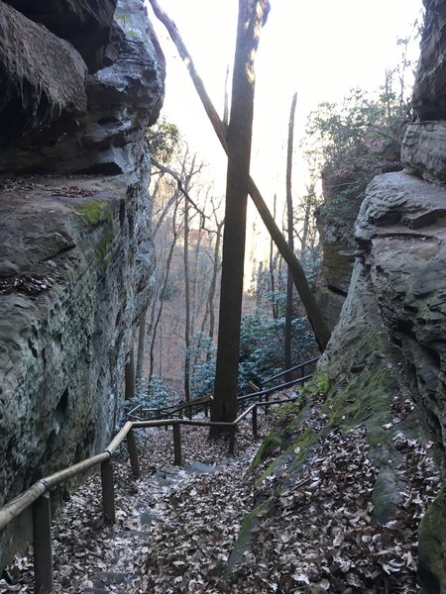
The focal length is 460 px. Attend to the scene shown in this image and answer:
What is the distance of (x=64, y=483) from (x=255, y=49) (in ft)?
32.6

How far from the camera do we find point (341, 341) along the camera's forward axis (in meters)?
8.23

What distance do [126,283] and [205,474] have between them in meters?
4.58

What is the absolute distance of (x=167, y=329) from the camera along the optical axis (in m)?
45.8

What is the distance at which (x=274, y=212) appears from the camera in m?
36.5

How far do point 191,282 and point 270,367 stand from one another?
29.1 m

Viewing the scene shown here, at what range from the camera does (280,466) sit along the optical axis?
5.67m

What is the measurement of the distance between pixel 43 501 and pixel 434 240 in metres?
5.49

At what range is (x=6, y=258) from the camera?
5203 mm

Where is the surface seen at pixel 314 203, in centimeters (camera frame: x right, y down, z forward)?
(408, -417, 2034)

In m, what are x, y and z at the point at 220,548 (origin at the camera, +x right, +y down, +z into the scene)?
(-0.02, 2.49, 4.51)

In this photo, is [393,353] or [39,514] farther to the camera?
[393,353]

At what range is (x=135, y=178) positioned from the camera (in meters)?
10.7

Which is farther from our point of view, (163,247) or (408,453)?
(163,247)

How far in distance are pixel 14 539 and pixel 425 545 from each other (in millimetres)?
3473

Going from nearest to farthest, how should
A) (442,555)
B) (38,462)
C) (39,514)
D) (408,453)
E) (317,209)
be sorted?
1. (442,555)
2. (39,514)
3. (408,453)
4. (38,462)
5. (317,209)

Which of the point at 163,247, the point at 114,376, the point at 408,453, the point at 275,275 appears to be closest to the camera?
the point at 408,453

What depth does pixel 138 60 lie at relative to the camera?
10750 mm

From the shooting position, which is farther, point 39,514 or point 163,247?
point 163,247

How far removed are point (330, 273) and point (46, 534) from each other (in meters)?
14.9

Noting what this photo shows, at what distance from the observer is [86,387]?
6.91 meters

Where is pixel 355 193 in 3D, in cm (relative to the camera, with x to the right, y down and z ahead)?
(479, -375, 1653)

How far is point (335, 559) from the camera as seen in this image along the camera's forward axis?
3266 millimetres
